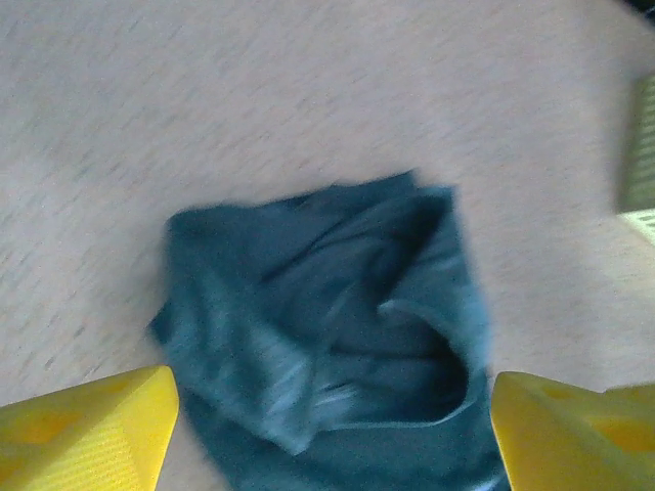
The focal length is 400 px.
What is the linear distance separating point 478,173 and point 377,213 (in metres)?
0.140

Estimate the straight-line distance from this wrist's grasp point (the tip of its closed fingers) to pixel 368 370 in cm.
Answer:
15.2

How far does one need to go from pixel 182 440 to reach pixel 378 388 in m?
0.113

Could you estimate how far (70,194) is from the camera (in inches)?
8.19

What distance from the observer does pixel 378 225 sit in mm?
252

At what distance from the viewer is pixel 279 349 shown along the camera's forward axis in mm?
179

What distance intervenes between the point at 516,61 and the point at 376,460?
14.76 inches

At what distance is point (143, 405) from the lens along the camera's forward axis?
7.9 cm

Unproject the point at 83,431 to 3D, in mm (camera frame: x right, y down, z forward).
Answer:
(-39, 30, 63)

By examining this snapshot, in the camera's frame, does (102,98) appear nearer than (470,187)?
Yes

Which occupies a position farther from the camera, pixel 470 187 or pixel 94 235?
pixel 470 187

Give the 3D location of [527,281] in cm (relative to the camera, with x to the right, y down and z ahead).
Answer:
(17.8, 3.3, 35.3)

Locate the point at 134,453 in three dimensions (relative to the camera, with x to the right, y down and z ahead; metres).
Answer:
(-0.037, 0.040, 0.076)

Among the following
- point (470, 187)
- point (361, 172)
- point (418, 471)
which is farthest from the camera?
point (470, 187)

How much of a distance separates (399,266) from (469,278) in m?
0.043

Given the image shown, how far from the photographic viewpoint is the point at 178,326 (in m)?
0.175

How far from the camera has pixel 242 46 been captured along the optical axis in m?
0.261

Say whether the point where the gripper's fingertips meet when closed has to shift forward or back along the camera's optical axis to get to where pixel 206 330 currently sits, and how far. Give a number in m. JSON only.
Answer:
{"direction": "forward", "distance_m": 0.084}

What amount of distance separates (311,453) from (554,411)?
0.168 m

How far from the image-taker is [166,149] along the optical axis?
0.761ft

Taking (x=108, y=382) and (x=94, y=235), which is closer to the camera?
(x=108, y=382)

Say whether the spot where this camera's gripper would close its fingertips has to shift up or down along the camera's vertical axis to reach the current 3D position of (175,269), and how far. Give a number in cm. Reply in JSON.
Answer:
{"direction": "up", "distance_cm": 2.3}

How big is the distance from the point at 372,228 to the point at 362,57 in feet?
0.468

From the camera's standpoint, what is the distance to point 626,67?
0.476 m

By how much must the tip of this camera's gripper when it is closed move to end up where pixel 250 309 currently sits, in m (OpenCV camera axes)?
(-0.036, -0.005, 0.088)

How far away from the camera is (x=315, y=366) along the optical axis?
20.1cm

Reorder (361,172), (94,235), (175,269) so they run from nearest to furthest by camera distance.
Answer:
1. (175,269)
2. (94,235)
3. (361,172)
